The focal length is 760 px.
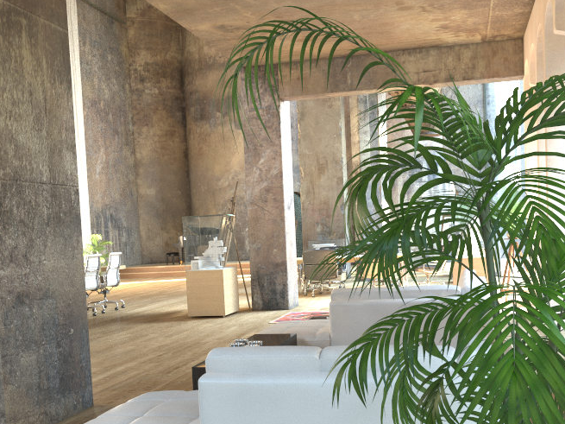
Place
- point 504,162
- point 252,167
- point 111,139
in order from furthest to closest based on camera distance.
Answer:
point 111,139
point 252,167
point 504,162

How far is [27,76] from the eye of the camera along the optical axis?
5.08 m

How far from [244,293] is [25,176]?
36.5ft

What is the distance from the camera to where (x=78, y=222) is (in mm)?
5582

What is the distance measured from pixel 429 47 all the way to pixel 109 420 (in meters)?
9.14

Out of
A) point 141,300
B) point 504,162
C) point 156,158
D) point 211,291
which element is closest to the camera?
point 504,162

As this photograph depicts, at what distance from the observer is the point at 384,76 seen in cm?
1170

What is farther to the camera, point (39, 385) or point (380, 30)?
point (380, 30)

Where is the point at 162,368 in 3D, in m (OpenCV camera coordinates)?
(-1.14, 1.48, 7.09)

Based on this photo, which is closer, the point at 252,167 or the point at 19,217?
the point at 19,217

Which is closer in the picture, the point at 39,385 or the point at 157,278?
the point at 39,385

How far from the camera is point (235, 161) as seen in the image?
26.2m

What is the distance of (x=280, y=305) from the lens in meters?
12.0

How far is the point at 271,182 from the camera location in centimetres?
1208

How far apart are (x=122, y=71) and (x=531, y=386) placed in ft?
86.8

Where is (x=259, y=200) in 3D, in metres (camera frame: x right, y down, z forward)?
(-0.37, -0.17, 12.13)

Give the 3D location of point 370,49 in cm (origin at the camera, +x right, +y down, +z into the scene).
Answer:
(22, -41, 197)

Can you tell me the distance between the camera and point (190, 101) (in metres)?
27.6

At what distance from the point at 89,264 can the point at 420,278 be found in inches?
330

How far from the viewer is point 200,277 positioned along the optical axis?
1137 cm

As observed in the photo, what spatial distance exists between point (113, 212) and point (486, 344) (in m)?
24.5

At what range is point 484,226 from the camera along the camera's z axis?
2086mm

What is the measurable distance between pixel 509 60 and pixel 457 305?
33.4ft
